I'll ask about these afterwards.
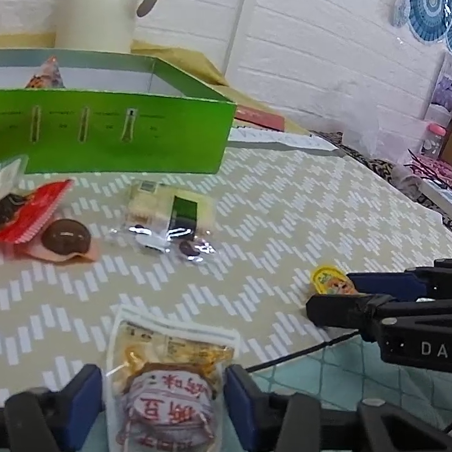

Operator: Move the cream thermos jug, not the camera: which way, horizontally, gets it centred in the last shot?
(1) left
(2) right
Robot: (2)
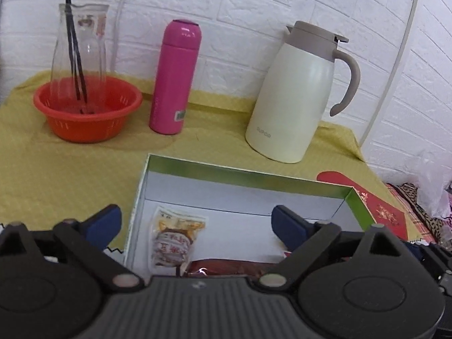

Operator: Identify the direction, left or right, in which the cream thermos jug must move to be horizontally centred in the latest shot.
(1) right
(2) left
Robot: (2)
